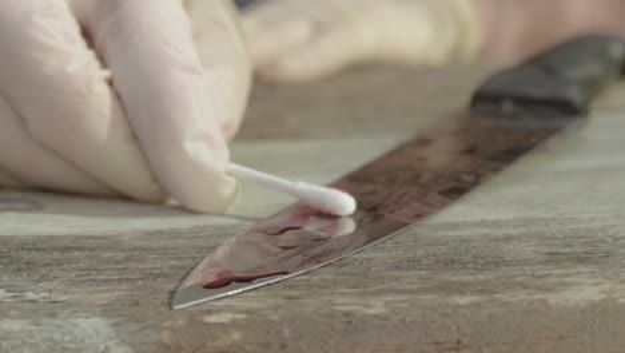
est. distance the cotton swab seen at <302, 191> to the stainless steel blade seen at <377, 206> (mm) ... 20
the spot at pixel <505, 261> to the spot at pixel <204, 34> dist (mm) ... 125
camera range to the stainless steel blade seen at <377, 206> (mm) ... 395
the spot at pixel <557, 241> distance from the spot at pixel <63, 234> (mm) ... 121
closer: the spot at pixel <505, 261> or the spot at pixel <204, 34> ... spot at pixel <505, 261>
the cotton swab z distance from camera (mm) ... 393
